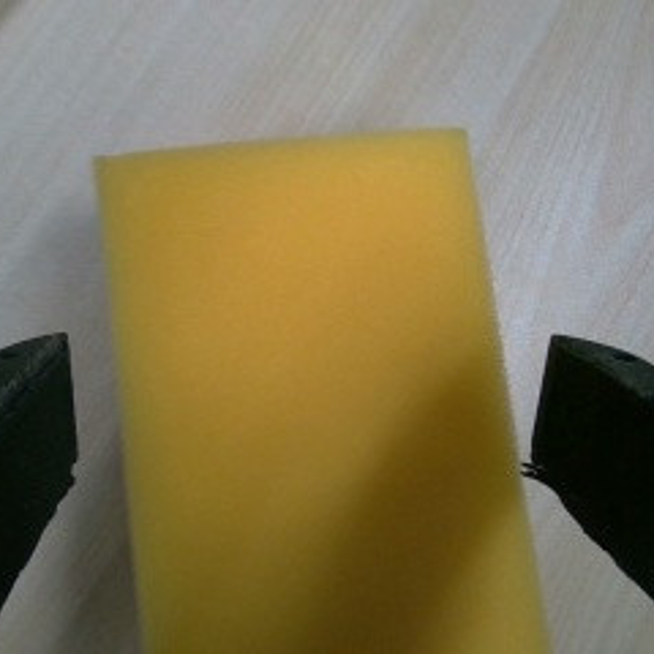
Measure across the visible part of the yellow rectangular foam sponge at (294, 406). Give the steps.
Physical span ≈ 6.3 cm
Opposite edges: (123, 423), (506, 387)
Span in the image = √((506 - 123)² + (423 - 387)²) = 385 px
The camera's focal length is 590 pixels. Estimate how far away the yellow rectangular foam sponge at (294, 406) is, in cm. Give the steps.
Depth = focal length × physical span / span in the image = 590 × 6.3 / 385 = 9.7 cm
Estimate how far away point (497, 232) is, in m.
0.145
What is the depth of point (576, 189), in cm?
14.9
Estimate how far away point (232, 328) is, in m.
0.102
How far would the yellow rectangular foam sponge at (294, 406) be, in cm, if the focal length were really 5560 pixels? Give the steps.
Depth = focal length × physical span / span in the image = 5560 × 6.3 / 385 = 91.0 cm
